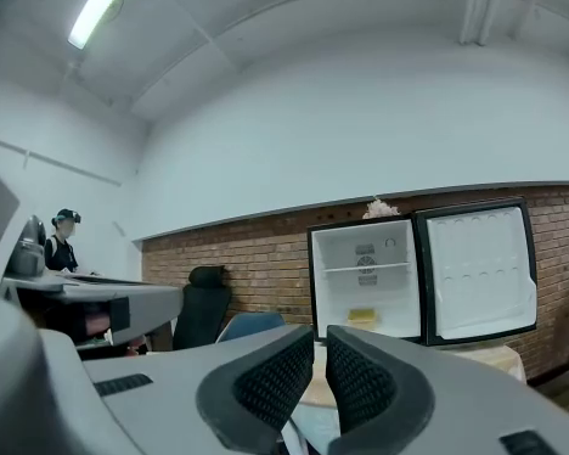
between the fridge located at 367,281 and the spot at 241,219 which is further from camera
Farther: the spot at 241,219
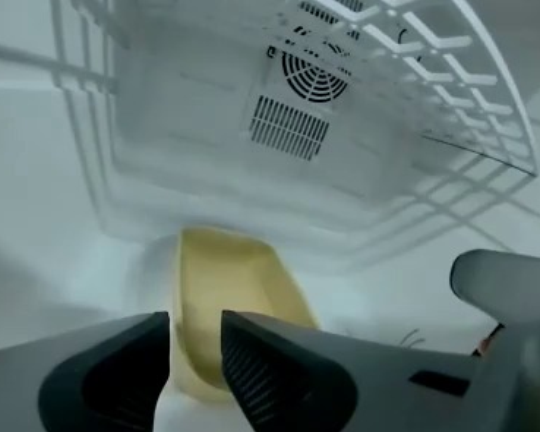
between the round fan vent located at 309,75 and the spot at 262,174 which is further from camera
Farther: the spot at 262,174
